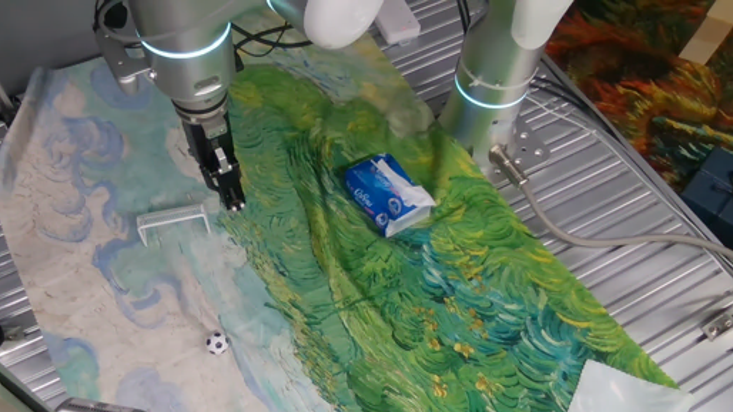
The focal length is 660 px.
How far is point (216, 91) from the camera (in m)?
0.748
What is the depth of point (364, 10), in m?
0.645
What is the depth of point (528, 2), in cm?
88.1
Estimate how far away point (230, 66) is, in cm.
74.5
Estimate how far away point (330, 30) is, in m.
0.635
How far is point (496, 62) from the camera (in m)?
1.004
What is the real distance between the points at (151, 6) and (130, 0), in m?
0.030
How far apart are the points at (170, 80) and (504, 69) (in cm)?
53.9
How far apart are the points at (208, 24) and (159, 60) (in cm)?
7.5
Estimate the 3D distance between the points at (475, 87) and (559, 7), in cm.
18.3
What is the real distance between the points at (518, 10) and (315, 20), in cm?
40.4
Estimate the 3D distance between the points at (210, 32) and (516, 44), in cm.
50.1
